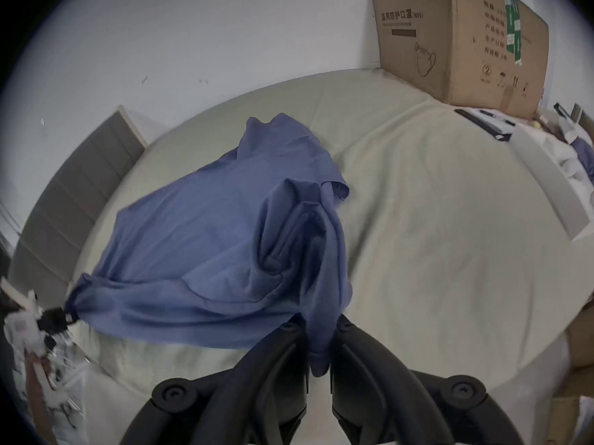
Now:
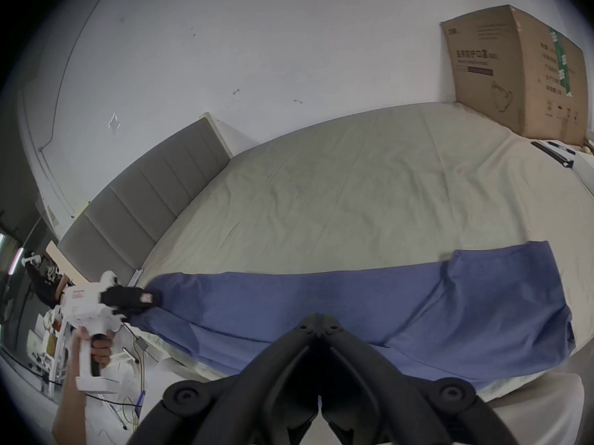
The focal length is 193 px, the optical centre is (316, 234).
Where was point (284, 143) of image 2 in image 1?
[186, 129]
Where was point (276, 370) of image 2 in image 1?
on the gripper
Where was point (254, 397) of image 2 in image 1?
on the gripper
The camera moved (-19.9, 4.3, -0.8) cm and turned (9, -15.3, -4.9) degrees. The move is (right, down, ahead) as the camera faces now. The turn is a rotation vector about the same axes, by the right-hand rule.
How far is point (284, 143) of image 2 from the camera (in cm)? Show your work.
Match in image 1: (186, 129)
Lens distortion: too large to triangulate
Depth ≈ 90.0 cm
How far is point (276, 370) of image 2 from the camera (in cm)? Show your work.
Match in image 1: it moves with the camera, so can't triangulate
Depth ≈ 5.6 cm
